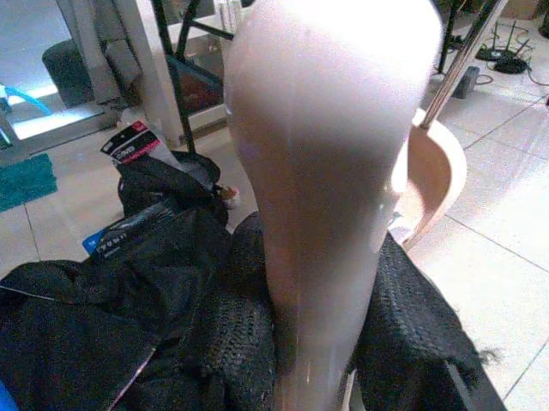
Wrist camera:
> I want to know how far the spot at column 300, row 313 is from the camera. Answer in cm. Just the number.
6.1
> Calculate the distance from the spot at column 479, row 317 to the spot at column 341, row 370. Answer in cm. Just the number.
90.8
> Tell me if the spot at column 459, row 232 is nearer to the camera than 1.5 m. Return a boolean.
True
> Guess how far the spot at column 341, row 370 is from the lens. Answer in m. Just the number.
0.072
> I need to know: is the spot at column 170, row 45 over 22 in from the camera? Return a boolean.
True
